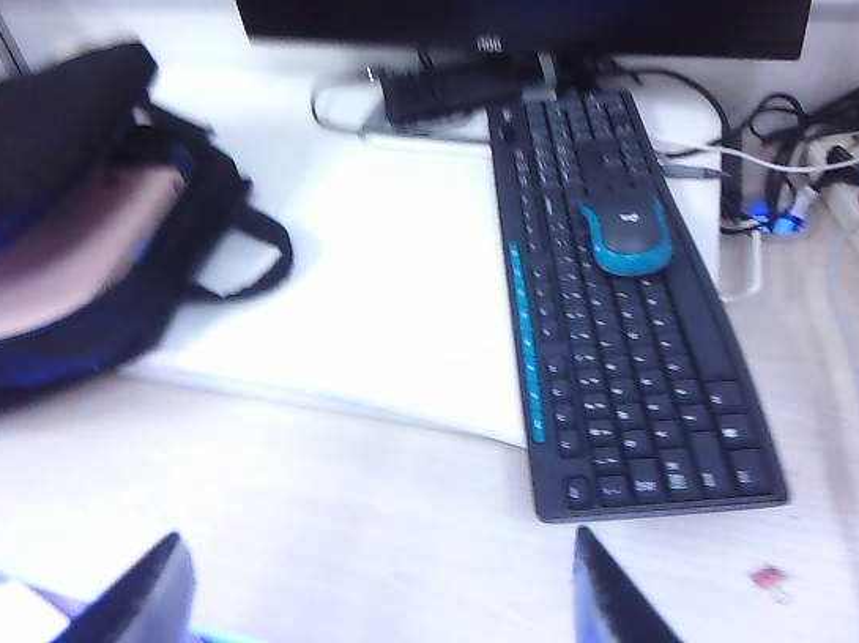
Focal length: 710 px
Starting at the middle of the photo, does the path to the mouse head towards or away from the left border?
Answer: away from
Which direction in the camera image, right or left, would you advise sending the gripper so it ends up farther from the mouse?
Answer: left
